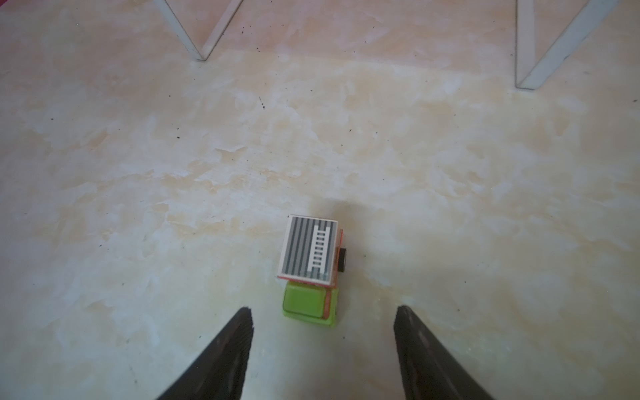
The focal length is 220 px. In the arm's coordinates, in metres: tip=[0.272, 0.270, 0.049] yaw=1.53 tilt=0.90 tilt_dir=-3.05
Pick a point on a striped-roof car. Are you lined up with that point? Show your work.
Striped-roof car: pixel (308, 249)
Spot straight below the gripper: (325, 315)
Gap right in the image ≈ -0.006 m
Gap up in the image ≈ 0.028 m
Image right, in the arm's axes = (cos(yaw), sin(yaw)) = (cos(1.53), sin(1.53)) = (0.041, 0.999)
Image up, in the arm's axes = (-sin(yaw), cos(yaw)) = (-0.999, 0.041)
Move = gap right × image right + gap up × image up = -0.006 × (0.041, 0.999) + 0.028 × (-0.999, 0.041) = (-0.028, -0.005) m
Target = tip + move = (0.272, 0.270) + (-0.028, -0.005) = (0.244, 0.265) m
Length of the move = √((-0.028)² + (-0.005)²) = 0.028 m
Lined up (within 0.02 m)? 0.028 ≥ 0.02, so no
